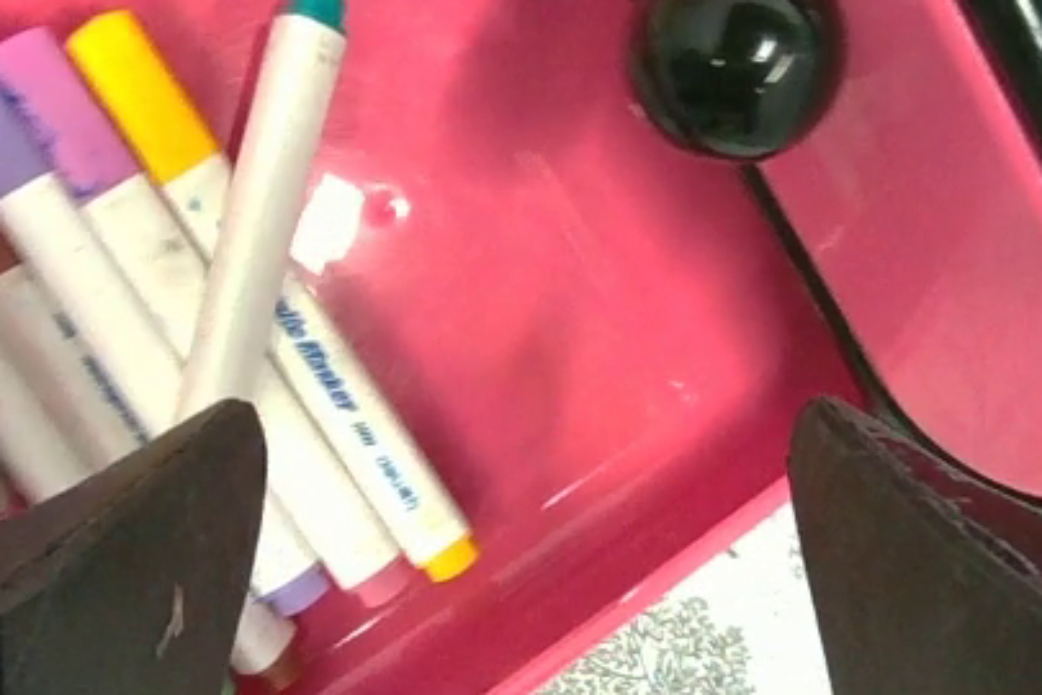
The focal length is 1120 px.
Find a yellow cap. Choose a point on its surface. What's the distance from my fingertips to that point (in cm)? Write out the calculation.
Where the fingertips would meet: pixel (524, 422), depth ≈ 14.9 cm
Yellow cap: pixel (129, 78), depth ≈ 19.5 cm
Ahead = object depth - fingertip depth = 19.5 - 14.9 = 4.6 cm
Right of the fingertips ≈ -7.0 cm
Down from the fingertips ≈ -5.5 cm
Total distance = sqrt(ahead^2 + right^2 + down^2) = sqrt(4.6^2 + (-7.0)^2 + (-5.5)^2) = 10.0 cm
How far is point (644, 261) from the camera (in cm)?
23.7
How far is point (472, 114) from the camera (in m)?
0.23
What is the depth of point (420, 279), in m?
0.22
